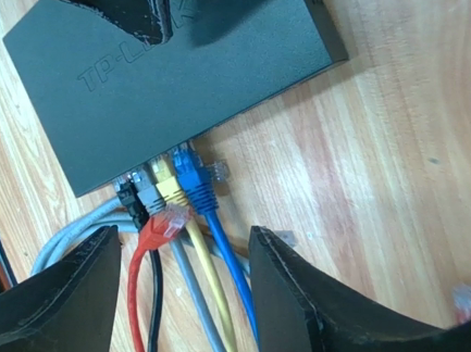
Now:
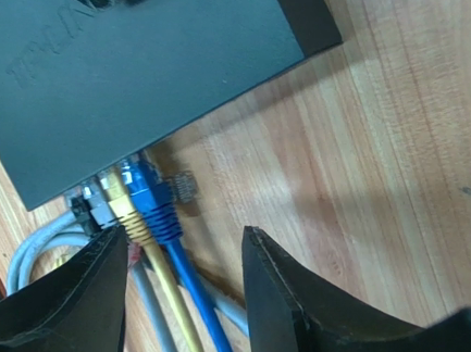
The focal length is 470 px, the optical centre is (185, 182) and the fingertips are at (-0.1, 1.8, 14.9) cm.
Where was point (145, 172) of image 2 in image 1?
[191, 157]
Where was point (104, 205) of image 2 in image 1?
[151, 188]
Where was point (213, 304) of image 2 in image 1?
[242, 268]
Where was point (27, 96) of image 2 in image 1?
[94, 98]
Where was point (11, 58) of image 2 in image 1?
[84, 66]
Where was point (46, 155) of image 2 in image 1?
[104, 147]
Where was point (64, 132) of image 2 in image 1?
[125, 126]
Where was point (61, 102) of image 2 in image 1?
[126, 102]
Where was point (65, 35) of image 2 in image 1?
[140, 48]
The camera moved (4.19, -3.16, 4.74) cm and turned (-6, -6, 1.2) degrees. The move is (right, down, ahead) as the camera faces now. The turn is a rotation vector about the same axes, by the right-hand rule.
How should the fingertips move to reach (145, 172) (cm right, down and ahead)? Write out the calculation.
Match in image 1: (191, 157)
Lens distortion: small
With the camera's turn undone = (191, 157) rotated by (6, 6, -1.2) degrees = (240, 106)
Shift in x = 240 - 145 = 95 px
Pixels from centre = 240 - 185 = 55 px
Depth = (focal length · move right - pixels from centre · move ahead) / shift = (470 · 4.19 - 55 · 4.74) / 95 = (1969.3 - 260.7) / 95 = 1708.6 / 95 = 18.0 cm
Right of the camera = (x - centre x) · depth / focal length = (145 - 185) · 18.0 / 470 = -1.5 cm
Down from the camera = (y - centre y) · depth / focal length = (172 - 182) · 18.0 / 470 = -0.4 cm
Offset = (right, down, depth) - fingertips = (-1.5, -0.4, 18.0) - (-0.1, 1.8, 14.9) = (-1.4, -2.2, 3.1) cm
Between the fingers? no
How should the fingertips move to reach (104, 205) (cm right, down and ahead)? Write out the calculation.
Match in image 1: (151, 188)
Lens distortion: small
With the camera's turn undone = (151, 188) rotated by (6, 6, -1.2) degrees = (200, 139)
Shift in x = 200 - 104 = 96 px
Pixels from centre = 200 - 185 = 15 px
Depth = (focal length · move right - pixels from centre · move ahead) / shift = (470 · 4.19 - 15 · 4.74) / 96 = (1969.3 - 71.1) / 96 = 1898.2 / 96 = 19.8 cm
Right of the camera = (x - centre x) · depth / focal length = (104 - 185) · 19.8 / 470 = -3.4 cm
Down from the camera = (y - centre y) · depth / focal length = (205 - 182) · 19.8 / 470 = 1.0 cm
Offset = (right, down, depth) - fingertips = (-3.4, 1.0, 19.8) - (-0.1, 1.8, 14.9) = (-3.3, -0.8, 4.9) cm
Between the fingers? no
